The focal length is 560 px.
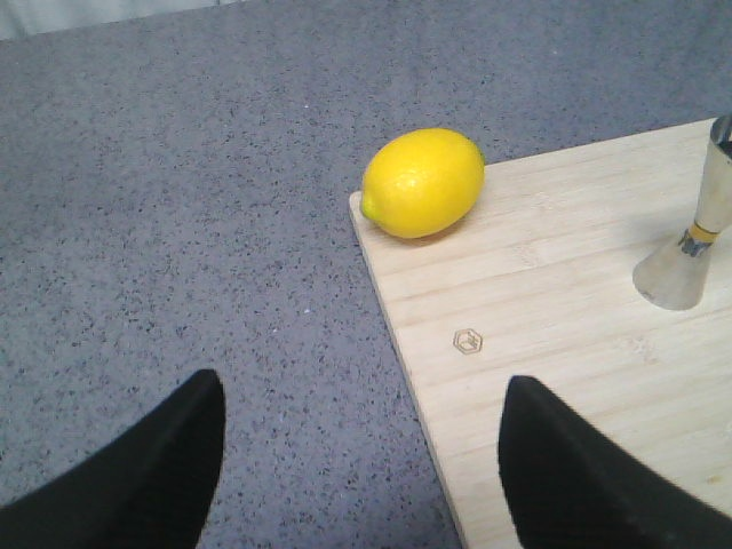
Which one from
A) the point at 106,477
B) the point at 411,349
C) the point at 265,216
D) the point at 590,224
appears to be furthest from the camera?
the point at 265,216

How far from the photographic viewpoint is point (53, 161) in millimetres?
463

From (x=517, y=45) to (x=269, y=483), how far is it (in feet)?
1.503

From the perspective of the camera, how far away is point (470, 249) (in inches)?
14.75

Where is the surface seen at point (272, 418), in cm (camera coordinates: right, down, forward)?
(-5.4, 9.5, 32.4)

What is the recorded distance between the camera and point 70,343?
14.08 inches

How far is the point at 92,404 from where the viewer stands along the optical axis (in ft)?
1.091

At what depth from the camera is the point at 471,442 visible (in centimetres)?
29.5

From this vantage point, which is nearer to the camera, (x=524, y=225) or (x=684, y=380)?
(x=684, y=380)

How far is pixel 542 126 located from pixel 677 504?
44.2 centimetres

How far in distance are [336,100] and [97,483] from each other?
463 mm

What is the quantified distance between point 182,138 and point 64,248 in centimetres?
13.2

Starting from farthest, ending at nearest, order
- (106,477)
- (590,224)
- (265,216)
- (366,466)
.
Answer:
(265,216)
(590,224)
(366,466)
(106,477)

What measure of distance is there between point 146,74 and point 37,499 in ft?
1.741

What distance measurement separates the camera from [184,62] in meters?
0.547

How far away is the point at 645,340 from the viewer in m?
0.331

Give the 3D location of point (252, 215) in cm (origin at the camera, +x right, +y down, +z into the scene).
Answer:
(-8.6, -2.7, 42.2)

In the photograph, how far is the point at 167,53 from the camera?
556 mm

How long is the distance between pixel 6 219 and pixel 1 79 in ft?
0.626

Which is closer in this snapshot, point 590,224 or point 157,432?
point 157,432

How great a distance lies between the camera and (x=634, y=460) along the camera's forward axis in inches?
3.40

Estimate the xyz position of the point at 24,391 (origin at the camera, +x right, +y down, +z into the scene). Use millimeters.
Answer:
(-203, 83, 338)

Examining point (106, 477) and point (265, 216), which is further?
point (265, 216)
